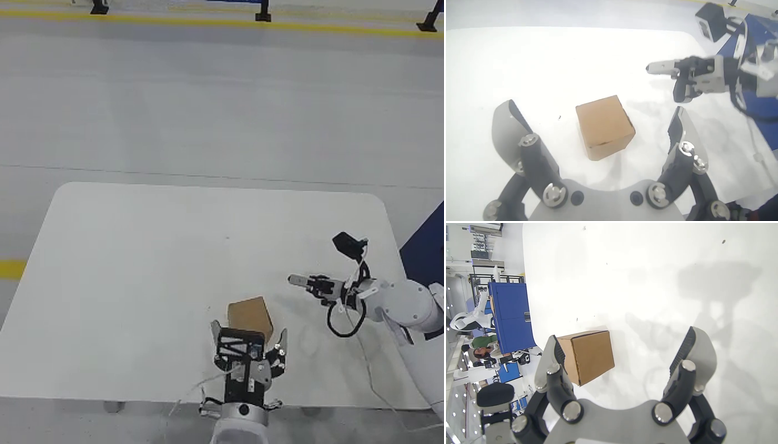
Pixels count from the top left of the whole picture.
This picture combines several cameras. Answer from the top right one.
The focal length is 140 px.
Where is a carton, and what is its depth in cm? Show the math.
Pixel: (604, 125)
Opposite edges: (582, 134), (630, 120)
Apparent span = sqrt((630 - 582)^2 + (134 - 120)^2) = 50 px
True span ≈ 8.3 cm
Distance from the camera = focal length * true span / apparent span = 140 * 8.3 / 50 = 23.2 cm
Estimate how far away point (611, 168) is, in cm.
27.1
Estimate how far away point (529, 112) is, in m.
0.320
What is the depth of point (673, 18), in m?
2.186
